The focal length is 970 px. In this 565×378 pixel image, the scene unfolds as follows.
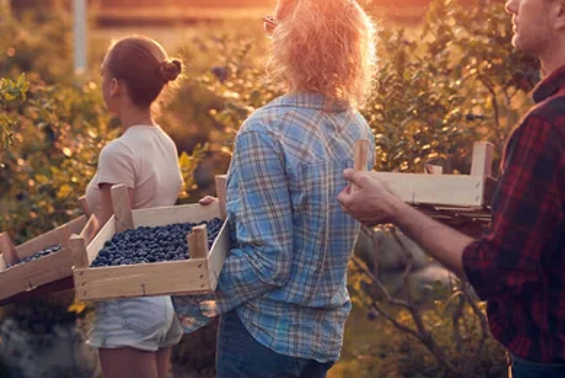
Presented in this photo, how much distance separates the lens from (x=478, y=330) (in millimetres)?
4702

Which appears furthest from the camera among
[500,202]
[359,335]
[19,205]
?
[359,335]

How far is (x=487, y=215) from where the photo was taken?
225 cm

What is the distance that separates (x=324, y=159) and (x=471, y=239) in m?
0.57

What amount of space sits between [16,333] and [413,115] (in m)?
2.47

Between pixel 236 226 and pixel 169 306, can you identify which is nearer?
pixel 236 226

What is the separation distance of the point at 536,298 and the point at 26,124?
12.6 feet

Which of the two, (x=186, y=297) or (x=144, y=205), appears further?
(x=144, y=205)

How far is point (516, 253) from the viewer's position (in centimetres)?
192

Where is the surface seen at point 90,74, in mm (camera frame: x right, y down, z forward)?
(-1664, -990, 8412)

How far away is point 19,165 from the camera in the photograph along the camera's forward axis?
17.6 feet

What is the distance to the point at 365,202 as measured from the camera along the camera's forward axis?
217 centimetres

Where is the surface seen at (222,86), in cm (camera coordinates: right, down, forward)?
(-29, -49, 467)

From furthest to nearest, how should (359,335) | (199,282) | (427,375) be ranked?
(359,335), (427,375), (199,282)

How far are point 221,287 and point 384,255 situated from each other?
4663 mm

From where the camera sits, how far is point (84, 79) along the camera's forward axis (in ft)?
24.7

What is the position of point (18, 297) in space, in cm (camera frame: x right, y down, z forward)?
(-83, 34, 308)

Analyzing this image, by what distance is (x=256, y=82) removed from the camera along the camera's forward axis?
14.8 ft

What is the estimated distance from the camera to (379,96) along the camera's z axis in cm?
387

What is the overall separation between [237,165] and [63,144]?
9.29ft

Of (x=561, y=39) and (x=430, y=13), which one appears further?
(x=430, y=13)

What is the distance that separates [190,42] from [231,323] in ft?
31.1

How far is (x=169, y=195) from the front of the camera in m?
3.32
